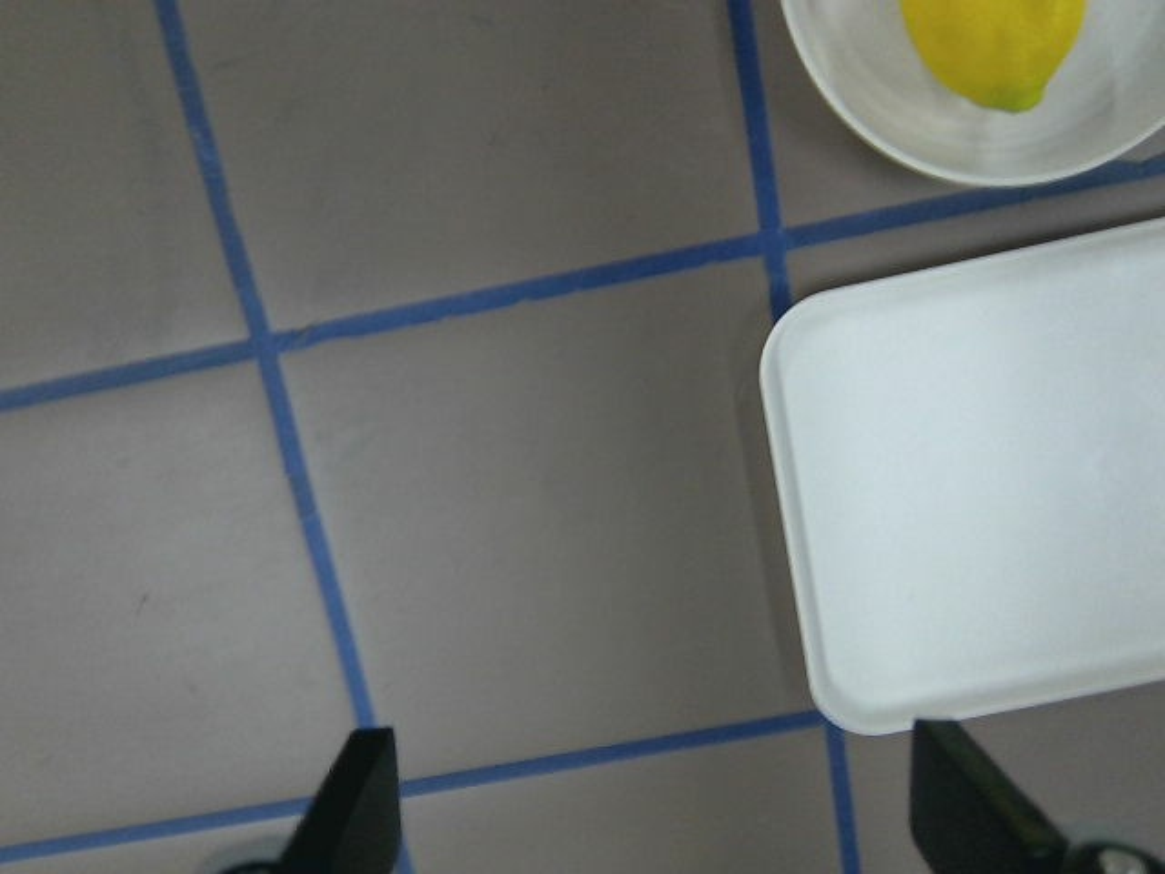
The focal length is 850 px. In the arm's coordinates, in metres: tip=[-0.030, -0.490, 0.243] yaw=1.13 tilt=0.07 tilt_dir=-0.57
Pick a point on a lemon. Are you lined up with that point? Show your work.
Lemon: at (996, 53)
Spot straight below the gripper: (616, 465)
Offset right in the image ≈ 0.140 m
Offset up in the image ≈ 0.167 m
Image right, in the arm's axes = (cos(yaw), sin(yaw)) = (cos(1.13), sin(1.13)) = (0.427, 0.904)
Image up, in the arm's axes = (-sin(yaw), cos(yaw)) = (-0.904, 0.427)
Move = offset right × image right + offset up × image up = 0.140 × (0.427, 0.904) + 0.167 × (-0.904, 0.427) = (-0.091, 0.198) m
New position = tip + move = (-0.030, -0.490) + (-0.091, 0.198) = (-0.121, -0.292) m
Length of the move = √((-0.091)² + 0.198²) = 0.218 m
Lined up (within 0.02 m)? 0.218 ≥ 0.02, so no
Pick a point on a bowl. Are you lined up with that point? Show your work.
Bowl: at (1102, 104)
Spot straight below the gripper: (616, 465)
Offset right in the image ≈ 0.206 m
Offset up in the image ≈ 0.156 m
Image right, in the arm's axes = (cos(yaw), sin(yaw)) = (cos(1.13), sin(1.13)) = (0.427, 0.904)
Image up, in the arm's axes = (-sin(yaw), cos(yaw)) = (-0.904, 0.427)
Move = offset right × image right + offset up × image up = 0.206 × (0.427, 0.904) + 0.156 × (-0.904, 0.427) = (-0.053, 0.253) m
New position = tip + move = (-0.030, -0.490) + (-0.053, 0.253) = (-0.083, -0.237) m
Length of the move = √((-0.053)² + 0.253²) = 0.258 m
Lined up (within 0.02 m)? 0.258 ≥ 0.02, so no
